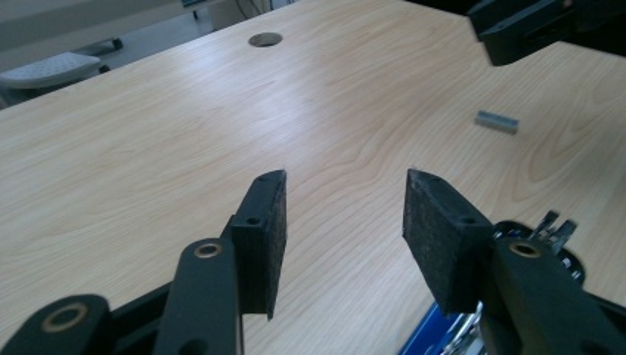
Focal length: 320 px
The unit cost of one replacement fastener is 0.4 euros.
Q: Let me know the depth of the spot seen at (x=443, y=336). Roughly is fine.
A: 164 mm
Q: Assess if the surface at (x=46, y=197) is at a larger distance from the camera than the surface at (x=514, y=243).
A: Yes
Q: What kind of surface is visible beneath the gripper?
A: The surface is a light-coloured tabletop with a wood-grain finish.
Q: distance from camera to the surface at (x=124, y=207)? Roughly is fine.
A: 257 mm
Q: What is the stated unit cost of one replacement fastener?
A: 0.4 euros
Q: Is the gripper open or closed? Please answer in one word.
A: Open
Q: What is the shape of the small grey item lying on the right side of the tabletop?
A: It is a short, straight, elongated bar.
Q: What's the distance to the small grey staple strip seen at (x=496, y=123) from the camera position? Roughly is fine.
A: 294 mm
